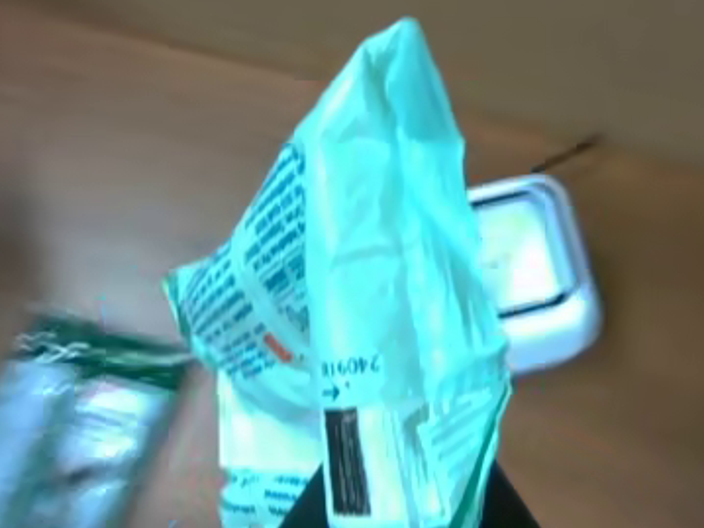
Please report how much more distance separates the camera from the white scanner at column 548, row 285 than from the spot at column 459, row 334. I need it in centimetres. 35.1 cm.
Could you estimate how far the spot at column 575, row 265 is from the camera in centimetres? 42.5 cm.
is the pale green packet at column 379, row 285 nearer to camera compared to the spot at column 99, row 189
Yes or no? Yes.
